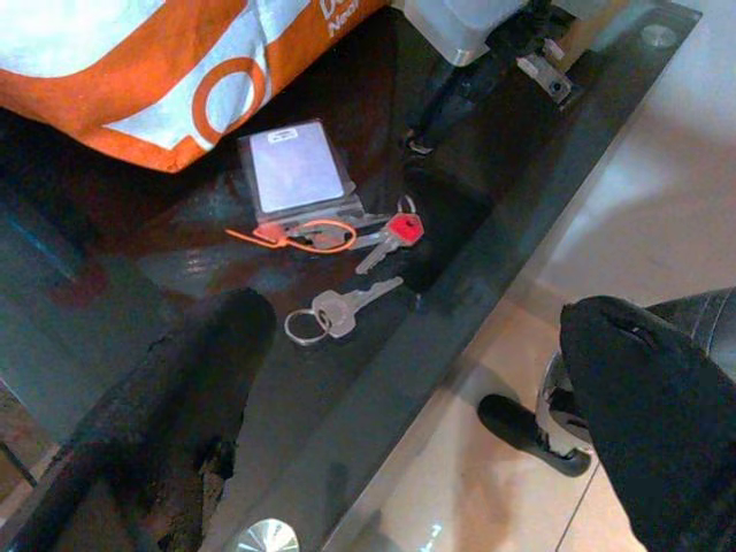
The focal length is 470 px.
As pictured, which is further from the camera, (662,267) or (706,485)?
(662,267)

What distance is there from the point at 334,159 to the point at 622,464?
0.873ft

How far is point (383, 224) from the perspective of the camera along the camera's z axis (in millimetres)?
289

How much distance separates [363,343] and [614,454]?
18.8 cm

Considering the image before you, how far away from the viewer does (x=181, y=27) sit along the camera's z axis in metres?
0.249

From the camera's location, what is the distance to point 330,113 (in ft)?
1.111

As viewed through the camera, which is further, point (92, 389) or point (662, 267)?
point (662, 267)

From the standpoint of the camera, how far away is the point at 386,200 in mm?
299

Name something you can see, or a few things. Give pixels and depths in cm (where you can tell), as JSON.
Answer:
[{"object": "ring", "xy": [290, 331]}, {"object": "red-headed key", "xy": [397, 230], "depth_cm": 28.3}, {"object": "orange tie", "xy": [288, 234]}]

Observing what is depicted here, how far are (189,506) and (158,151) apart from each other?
10.77 inches

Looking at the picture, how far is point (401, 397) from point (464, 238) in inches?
4.15

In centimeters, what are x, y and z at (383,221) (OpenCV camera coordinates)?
(0.7, -3.5, 29.0)

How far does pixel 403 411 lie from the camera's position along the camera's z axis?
247 mm

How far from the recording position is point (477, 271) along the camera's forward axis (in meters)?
0.281

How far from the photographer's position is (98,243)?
0.290 m

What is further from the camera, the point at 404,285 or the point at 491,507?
the point at 491,507

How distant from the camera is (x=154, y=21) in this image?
23.8cm

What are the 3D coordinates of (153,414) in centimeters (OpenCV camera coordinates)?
(-2.9, 1.8, 6.1)
